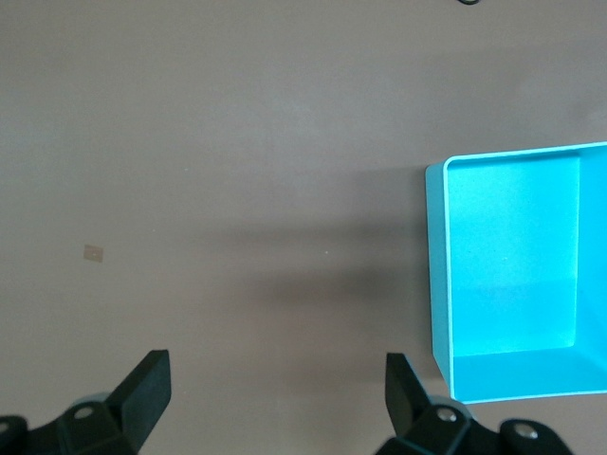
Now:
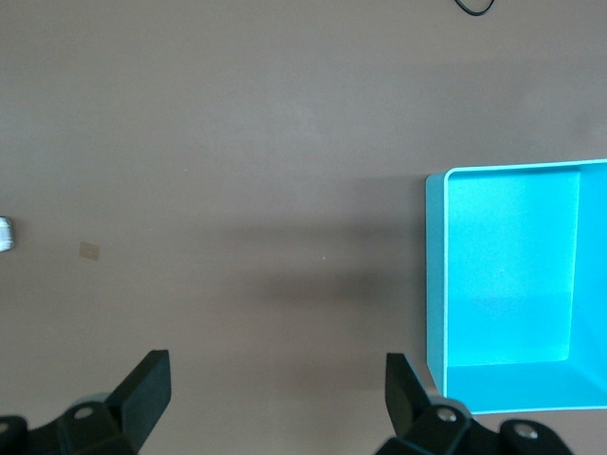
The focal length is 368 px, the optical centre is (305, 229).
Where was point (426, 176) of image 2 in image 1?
[425, 167]
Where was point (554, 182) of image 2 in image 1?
[554, 168]
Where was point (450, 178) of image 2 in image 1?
[450, 167]
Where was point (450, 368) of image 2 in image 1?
[456, 358]
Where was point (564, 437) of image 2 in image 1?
[574, 424]
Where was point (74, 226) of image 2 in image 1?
[77, 228]
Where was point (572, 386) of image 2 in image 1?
[579, 372]
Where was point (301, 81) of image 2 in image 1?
[297, 76]
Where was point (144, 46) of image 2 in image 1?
[140, 48]
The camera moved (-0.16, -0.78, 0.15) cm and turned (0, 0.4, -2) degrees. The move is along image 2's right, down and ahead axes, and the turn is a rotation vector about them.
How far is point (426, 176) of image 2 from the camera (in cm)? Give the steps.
In image 1: (425, 167)
Lens distortion: small
Without the rotation = (425, 167) rotated by (0, -0.4, 2) degrees = (424, 171)
Disparity in y = 171 - 176 = -5 px, too small to triangulate
Depth ≈ 52.7 cm
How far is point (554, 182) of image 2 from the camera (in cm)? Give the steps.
In image 1: (554, 168)
Lens distortion: small
Without the rotation = (554, 168) rotated by (0, -0.4, 2) degrees = (552, 177)
Disparity in y = 177 - 182 = -5 px, too small to triangulate
Depth ≈ 52.5 cm
